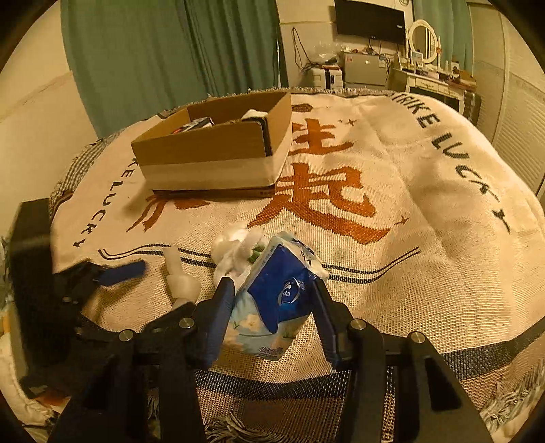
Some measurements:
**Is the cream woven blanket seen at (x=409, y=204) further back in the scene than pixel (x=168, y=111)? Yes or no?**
No.

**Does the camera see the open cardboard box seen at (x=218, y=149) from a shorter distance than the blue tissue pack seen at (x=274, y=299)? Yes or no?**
No.

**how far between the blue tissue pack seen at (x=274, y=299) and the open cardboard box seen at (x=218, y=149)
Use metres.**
0.187 metres.

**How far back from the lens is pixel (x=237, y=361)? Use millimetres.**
156 millimetres.

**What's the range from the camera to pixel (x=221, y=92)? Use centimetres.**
192.5 centimetres.

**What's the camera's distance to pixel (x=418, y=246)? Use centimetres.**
17.4 centimetres.

